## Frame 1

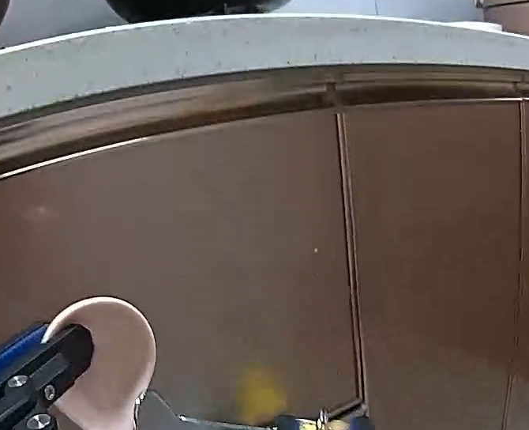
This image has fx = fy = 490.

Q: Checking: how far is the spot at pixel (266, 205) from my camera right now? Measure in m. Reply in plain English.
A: The depth at the spot at pixel (266, 205) is 0.390m.
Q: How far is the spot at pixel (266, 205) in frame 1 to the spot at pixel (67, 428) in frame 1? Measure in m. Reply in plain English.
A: The spot at pixel (67, 428) in frame 1 lies at a distance from the spot at pixel (266, 205) in frame 1 of about 0.237m.
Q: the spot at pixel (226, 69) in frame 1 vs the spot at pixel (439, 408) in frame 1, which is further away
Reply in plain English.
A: Between the spot at pixel (439, 408) in frame 1 and the spot at pixel (226, 69) in frame 1, the one that lies farther from the camera is the spot at pixel (439, 408) in frame 1.
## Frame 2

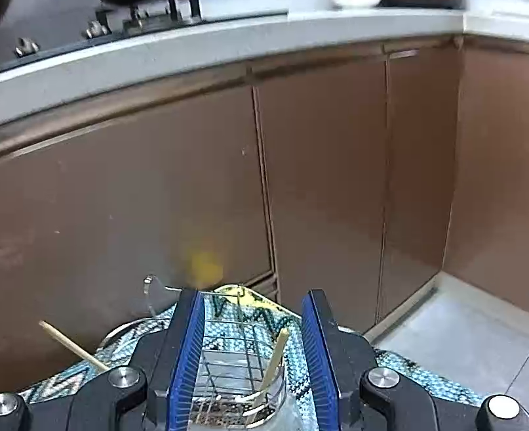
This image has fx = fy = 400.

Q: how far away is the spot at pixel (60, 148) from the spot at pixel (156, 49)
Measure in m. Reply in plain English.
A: From the spot at pixel (156, 49) to the spot at pixel (60, 148) it is 0.147m.
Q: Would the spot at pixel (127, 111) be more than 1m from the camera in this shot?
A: No.
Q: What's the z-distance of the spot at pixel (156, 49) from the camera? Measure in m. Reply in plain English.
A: Looking through the camera, the spot at pixel (156, 49) is about 0.400m away.
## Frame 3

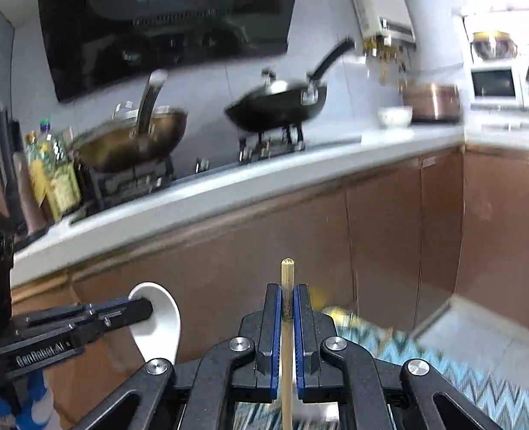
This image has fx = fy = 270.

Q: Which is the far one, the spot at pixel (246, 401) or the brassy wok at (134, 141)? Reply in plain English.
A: Of the spot at pixel (246, 401) and the brassy wok at (134, 141), the more distant from the viewpoint is the brassy wok at (134, 141).
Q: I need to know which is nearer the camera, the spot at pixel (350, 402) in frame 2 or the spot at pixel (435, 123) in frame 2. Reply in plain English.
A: Measured from the camera, the closer of the spot at pixel (350, 402) in frame 2 and the spot at pixel (435, 123) in frame 2 is the spot at pixel (350, 402) in frame 2.
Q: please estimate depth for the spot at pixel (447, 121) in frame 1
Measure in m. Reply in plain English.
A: The spot at pixel (447, 121) in frame 1 sits 0.478m from the camera.
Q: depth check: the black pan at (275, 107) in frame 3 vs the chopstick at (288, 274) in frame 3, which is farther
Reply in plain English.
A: Comparing the black pan at (275, 107) in frame 3 with the chopstick at (288, 274) in frame 3, the object at greater depth is the black pan.
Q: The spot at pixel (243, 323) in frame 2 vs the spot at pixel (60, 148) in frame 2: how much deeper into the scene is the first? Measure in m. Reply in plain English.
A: From the viewpoint, the spot at pixel (243, 323) in frame 2 is farther than the spot at pixel (60, 148) in frame 2 by approximately 0.110m.
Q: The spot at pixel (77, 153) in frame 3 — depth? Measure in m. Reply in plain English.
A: The estimated depth of the spot at pixel (77, 153) in frame 3 from the camera is 0.524m.
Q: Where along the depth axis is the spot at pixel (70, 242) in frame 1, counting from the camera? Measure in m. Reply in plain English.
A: Along the camera's viewing axis, the spot at pixel (70, 242) in frame 1 is 0.318m out.
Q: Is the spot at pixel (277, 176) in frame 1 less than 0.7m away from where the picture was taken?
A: Yes.
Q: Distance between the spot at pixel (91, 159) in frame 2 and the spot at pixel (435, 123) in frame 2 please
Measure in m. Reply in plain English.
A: The 3D distance between the spot at pixel (91, 159) in frame 2 and the spot at pixel (435, 123) in frame 2 comes to 0.718m.
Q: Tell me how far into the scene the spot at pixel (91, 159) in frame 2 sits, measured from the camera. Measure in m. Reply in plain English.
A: The camera's distance to the spot at pixel (91, 159) in frame 2 comes out to 0.406m.
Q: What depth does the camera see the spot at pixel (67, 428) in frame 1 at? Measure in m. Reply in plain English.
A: The camera's distance to the spot at pixel (67, 428) in frame 1 comes out to 0.330m.
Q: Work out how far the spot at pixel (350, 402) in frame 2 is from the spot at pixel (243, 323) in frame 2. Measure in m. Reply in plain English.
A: The distance of the spot at pixel (350, 402) in frame 2 from the spot at pixel (243, 323) in frame 2 is about 0.429m.
